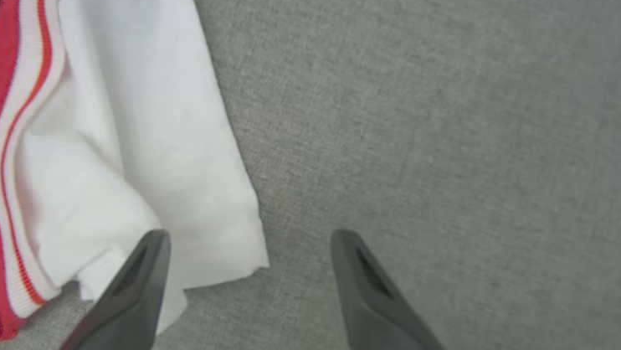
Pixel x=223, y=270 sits 129mm from the camera.
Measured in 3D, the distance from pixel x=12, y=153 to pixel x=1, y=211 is 17mm.
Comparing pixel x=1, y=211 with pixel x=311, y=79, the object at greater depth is pixel x=311, y=79.
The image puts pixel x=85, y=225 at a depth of 108mm.
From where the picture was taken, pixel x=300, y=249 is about 141mm away.
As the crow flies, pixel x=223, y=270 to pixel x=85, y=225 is 45mm.
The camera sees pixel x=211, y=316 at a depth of 133mm.
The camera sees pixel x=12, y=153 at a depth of 109mm.
